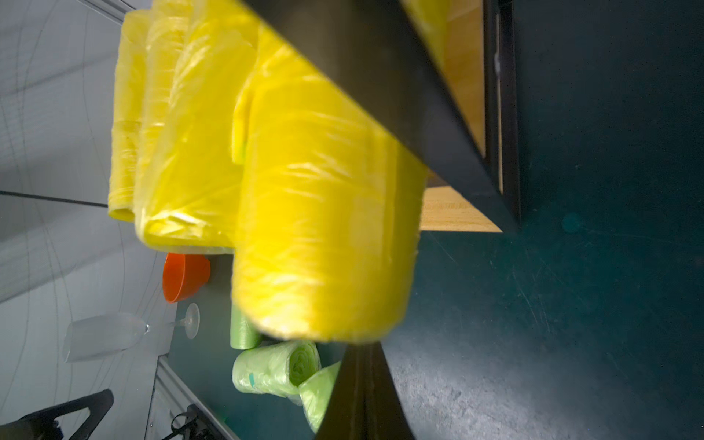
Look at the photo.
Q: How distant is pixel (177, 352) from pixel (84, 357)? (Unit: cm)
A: About 18 cm, straight-line.
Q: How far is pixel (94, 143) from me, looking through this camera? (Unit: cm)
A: The camera is 53 cm from pixel (94, 143).
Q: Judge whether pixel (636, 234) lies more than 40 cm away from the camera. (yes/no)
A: No
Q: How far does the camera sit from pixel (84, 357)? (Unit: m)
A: The depth is 0.41 m.
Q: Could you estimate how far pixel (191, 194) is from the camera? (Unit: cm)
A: The depth is 9 cm.
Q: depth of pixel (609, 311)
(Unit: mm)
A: 177 mm, roughly.
